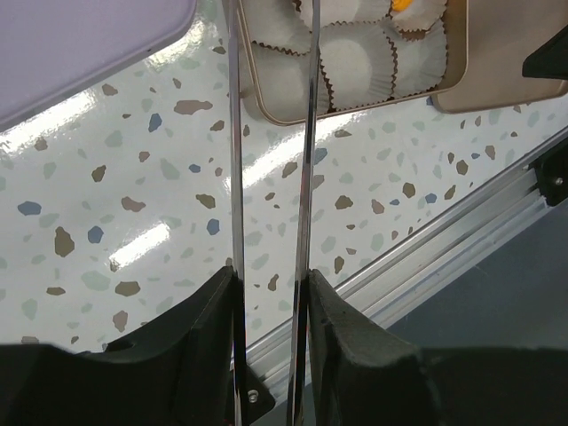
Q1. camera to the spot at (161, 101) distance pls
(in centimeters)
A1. 28.1 centimeters.

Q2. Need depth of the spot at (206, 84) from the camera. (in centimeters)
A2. 28.7 centimeters.

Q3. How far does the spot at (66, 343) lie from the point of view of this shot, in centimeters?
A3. 31.4 centimeters.

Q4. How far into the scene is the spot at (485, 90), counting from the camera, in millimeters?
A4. 367 millimeters.

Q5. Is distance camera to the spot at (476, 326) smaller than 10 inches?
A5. No.

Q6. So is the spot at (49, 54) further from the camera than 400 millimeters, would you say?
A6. No.

